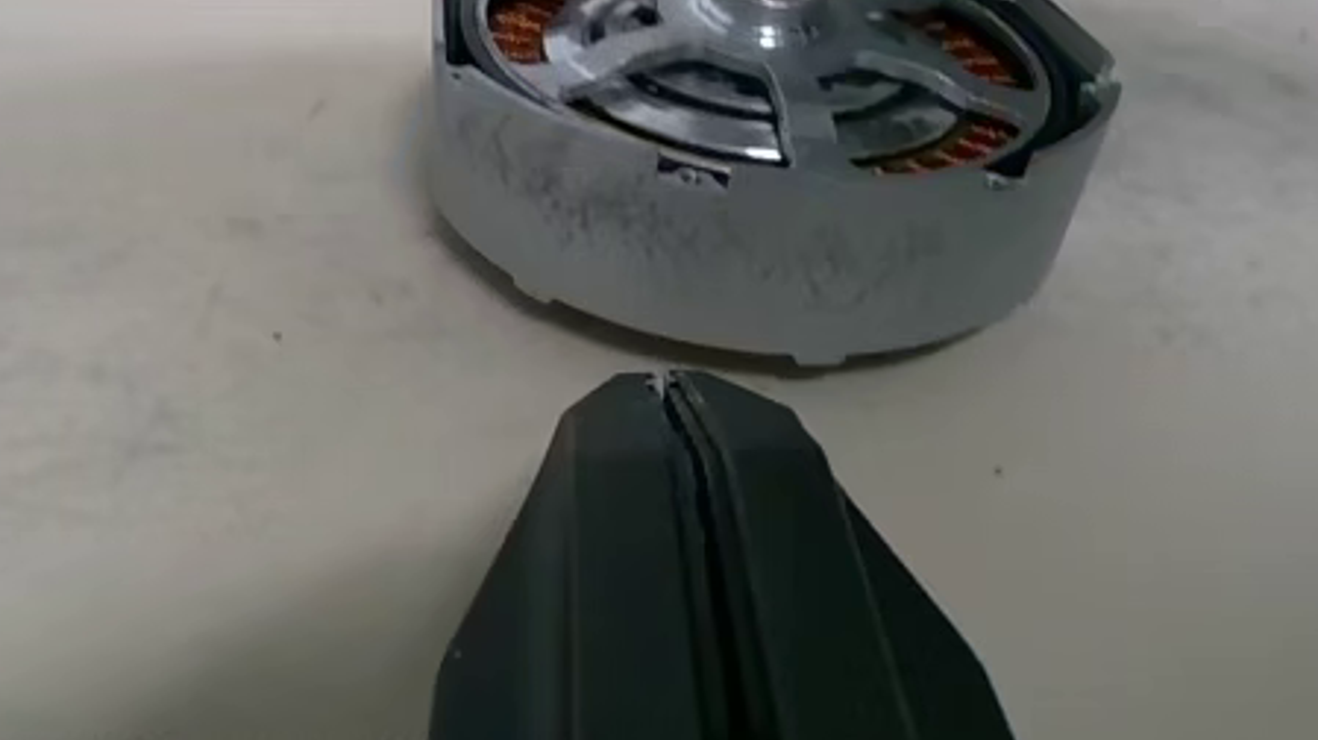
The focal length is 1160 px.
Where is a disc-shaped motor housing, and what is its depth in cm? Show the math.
Position in the image: (723, 130)
Edge pixels: (435, 75), (1077, 187)
Size in the image = √((1077 - 435)² + (187 - 75)²) = 652 px
Physical size ≈ 8.6 cm
Depth = focal length × physical size / size in the image = 1160 × 8.6 / 652 = 15.3 cm
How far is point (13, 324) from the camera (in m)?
0.144
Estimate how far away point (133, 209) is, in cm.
16.7
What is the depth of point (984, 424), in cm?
14.3
